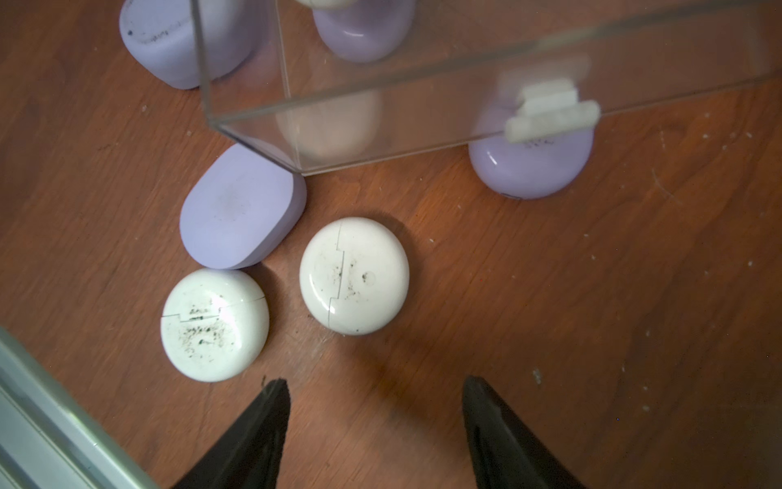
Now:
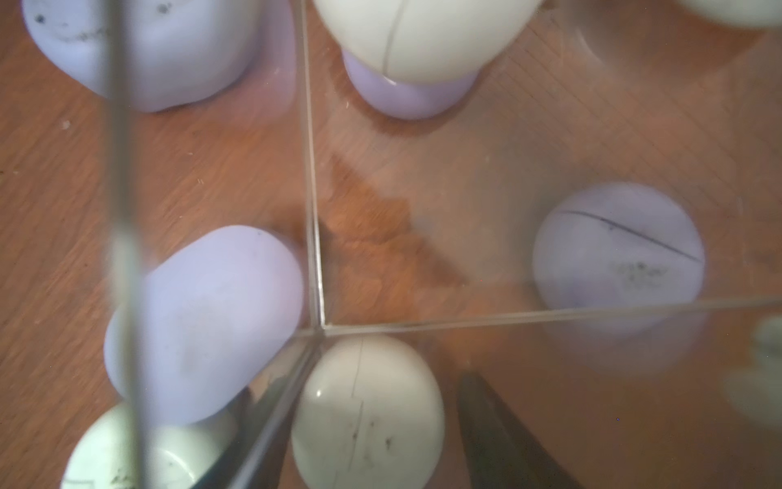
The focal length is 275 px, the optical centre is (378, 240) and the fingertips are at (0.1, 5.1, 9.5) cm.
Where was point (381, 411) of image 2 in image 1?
[357, 256]
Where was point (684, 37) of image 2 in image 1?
out of view
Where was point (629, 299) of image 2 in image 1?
[536, 159]
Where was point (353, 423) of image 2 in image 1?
[339, 266]
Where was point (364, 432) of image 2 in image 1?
[347, 271]
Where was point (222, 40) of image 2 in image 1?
[234, 27]
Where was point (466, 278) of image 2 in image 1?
[423, 173]
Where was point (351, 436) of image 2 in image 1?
[338, 274]
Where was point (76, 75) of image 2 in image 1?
[151, 67]
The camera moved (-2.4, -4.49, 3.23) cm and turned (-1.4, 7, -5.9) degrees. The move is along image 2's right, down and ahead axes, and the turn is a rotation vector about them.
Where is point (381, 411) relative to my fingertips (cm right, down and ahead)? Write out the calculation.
Same point in image 1: (357, 256)
Lens distortion: small
Without the rotation = (357, 256) rotated by (1.4, -7, 5.9) degrees = (322, 245)
Parallax in y = 245 - 411 = -166 px
Pixels from centre = 245 - 240 = 5 px
Depth = (focal length * move down - pixels from centre * move ahead) / parallax = (275 * (-4.49) - 5 * 3.23) / (-166) = (-1234.75 - 16.15) / (-166) = -1250.9 / (-166) = 7.5 cm
Right of the camera: about 0.1 cm
Down from the camera: about 4.4 cm
From the fingertips = (right, down, depth) - fingertips = (0.1, 4.4, 7.5) - (0.1, 5.1, 9.5) = (0.0, -0.7, -2.0) cm
Would closing now pinch that exact spot? maybe
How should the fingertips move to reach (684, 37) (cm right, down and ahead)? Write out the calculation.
Same point in image 1: out of view, so can't triangulate
Depth: about 10.9 cm
Right of the camera: about 12.2 cm
Down from the camera: about -7.5 cm
From the fingertips = (right, down, depth) - fingertips = (12.2, -7.5, 10.9) - (0.1, 5.1, 9.5) = (12.1, -12.6, 1.4) cm
Would closing now pinch that exact spot? no
